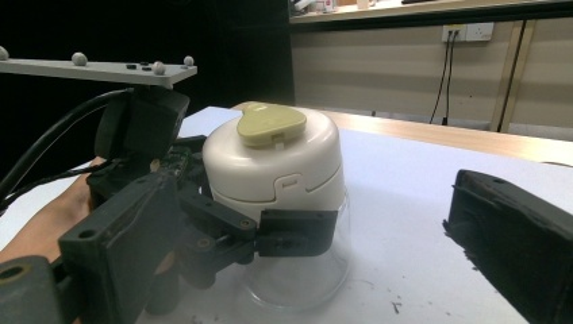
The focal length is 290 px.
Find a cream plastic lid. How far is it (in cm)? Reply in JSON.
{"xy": [253, 158], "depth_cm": 13.9}
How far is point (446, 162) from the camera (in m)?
0.313
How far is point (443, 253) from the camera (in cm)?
21.4
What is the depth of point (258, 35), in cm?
114.4
